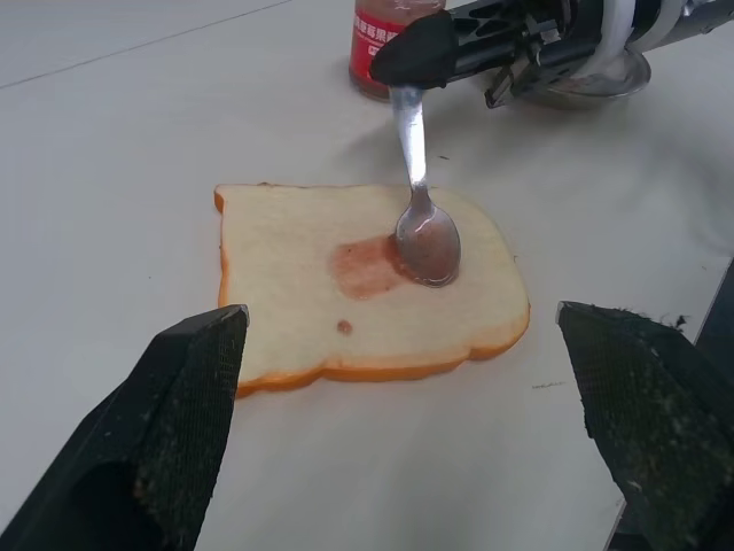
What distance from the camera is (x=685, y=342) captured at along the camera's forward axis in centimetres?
7.2

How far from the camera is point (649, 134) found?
1.075 feet

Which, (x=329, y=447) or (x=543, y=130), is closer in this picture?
(x=329, y=447)

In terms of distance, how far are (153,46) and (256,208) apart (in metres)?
0.202

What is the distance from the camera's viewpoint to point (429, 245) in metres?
0.215

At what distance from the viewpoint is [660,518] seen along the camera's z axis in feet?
0.222

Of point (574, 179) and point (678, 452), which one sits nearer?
point (678, 452)

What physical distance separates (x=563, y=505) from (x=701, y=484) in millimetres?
117

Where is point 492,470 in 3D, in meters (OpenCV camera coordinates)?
(0.047, 0.070, 0.167)

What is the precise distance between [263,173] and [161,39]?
0.176 m

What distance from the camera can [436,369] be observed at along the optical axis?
185 mm

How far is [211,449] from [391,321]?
0.118m

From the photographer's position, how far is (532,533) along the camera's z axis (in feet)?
0.506

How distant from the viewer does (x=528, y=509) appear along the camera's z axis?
0.522 feet

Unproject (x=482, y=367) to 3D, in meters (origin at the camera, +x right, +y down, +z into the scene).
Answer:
(0.050, 0.038, 0.193)

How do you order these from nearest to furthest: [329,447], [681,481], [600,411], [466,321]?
[681,481] → [600,411] → [329,447] → [466,321]

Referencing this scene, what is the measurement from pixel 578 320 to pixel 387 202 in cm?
14.8

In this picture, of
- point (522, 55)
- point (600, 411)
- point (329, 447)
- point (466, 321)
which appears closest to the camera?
point (600, 411)

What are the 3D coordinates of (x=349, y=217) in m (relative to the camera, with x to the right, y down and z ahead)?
(-0.008, -0.031, 0.223)

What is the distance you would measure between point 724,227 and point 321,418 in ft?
0.886

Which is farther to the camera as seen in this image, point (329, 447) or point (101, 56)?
point (101, 56)

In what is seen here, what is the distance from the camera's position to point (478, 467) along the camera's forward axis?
16.6 centimetres

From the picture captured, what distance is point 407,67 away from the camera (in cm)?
22.4
